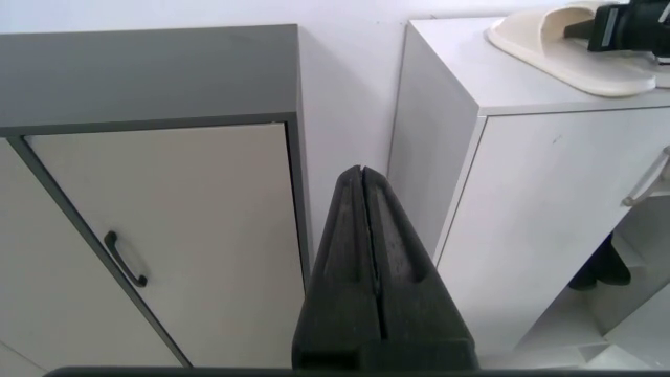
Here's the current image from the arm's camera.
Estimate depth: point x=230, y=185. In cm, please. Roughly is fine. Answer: 37
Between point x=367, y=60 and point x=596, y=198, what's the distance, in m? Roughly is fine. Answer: 0.38
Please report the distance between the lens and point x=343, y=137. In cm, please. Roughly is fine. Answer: 67
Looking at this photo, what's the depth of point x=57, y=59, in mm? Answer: 422
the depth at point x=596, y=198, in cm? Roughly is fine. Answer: 43
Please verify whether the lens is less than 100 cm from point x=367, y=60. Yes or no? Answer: yes
